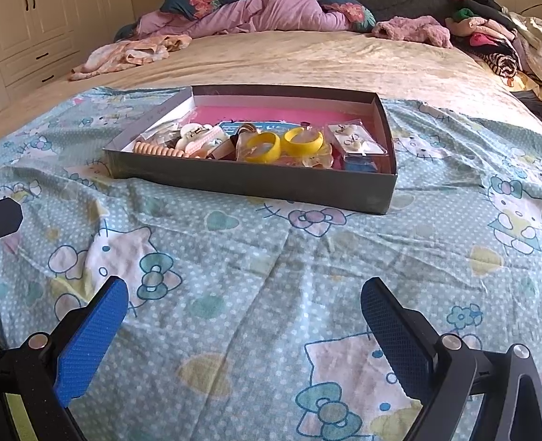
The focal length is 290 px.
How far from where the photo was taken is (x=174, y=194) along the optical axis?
0.267 m

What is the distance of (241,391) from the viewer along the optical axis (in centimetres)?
14.6

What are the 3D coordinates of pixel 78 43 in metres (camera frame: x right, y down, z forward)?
(-1.646, -1.521, 1.739)

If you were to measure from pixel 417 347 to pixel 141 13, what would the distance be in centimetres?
326.7

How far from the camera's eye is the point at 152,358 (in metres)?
0.158

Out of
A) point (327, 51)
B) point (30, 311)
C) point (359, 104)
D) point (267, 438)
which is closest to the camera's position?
point (267, 438)

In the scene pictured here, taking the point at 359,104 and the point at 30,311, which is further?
the point at 359,104

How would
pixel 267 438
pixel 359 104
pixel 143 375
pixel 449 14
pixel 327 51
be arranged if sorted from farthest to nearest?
pixel 449 14, pixel 327 51, pixel 359 104, pixel 143 375, pixel 267 438

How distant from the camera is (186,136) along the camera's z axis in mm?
294

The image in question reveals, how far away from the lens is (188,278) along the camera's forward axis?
0.204m

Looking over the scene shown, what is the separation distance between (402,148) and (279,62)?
49.9 cm

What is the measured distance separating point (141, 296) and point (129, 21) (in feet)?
10.462

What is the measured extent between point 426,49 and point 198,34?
1.156 meters

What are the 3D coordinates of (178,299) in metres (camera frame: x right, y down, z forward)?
(-0.064, 0.056, 0.191)

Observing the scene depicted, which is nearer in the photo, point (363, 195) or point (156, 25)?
point (363, 195)

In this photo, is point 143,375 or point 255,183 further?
point 255,183

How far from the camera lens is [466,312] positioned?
165mm

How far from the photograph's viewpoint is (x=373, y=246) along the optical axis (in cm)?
21.6

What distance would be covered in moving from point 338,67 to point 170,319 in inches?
26.63

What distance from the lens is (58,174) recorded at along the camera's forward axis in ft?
1.000

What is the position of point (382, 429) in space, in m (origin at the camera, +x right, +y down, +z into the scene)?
(0.065, 0.117, 0.122)

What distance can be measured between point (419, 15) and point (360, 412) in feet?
7.024

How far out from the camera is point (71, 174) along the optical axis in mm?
299
